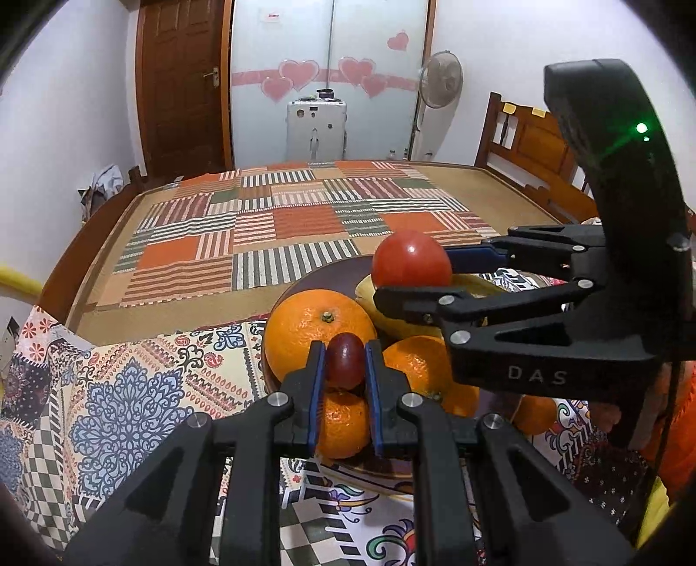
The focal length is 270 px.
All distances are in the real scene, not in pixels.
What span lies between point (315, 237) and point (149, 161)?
7.872ft

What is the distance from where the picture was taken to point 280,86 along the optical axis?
146.2cm

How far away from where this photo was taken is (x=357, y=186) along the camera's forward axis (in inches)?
37.09

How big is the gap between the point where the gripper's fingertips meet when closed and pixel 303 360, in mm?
24

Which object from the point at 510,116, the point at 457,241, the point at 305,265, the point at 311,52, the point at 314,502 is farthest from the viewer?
the point at 311,52

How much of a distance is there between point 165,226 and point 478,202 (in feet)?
3.769

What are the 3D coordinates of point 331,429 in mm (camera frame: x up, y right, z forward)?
(-68, -8, 109)

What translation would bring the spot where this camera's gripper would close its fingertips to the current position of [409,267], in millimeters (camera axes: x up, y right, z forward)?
(41, 31, 6)

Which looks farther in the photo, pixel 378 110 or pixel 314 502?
pixel 378 110

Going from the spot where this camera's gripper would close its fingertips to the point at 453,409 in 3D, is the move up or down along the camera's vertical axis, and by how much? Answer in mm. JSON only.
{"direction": "down", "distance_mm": 28}

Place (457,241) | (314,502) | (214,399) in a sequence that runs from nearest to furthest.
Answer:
(314,502)
(214,399)
(457,241)

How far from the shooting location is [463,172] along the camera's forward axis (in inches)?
51.42

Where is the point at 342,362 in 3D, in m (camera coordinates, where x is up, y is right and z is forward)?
(-0.036, -0.003, 0.114)

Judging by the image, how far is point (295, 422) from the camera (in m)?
0.072

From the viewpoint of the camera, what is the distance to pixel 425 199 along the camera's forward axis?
0.914 meters

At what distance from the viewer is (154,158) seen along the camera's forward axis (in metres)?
1.840

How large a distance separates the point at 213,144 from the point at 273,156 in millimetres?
786

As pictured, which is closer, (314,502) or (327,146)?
(314,502)

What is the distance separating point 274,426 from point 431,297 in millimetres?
86

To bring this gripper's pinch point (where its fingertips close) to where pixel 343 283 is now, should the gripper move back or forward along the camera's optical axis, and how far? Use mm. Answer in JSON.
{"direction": "forward", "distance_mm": 105}

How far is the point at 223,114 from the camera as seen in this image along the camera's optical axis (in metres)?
1.412

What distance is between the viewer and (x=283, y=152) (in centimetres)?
178.8

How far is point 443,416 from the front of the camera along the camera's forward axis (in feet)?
0.227

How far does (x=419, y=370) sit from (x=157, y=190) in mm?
1230

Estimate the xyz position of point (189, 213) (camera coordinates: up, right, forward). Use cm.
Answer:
(21.7, -51.8, 73.5)

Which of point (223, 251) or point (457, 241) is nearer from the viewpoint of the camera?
point (223, 251)

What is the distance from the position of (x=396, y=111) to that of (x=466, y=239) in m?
1.646
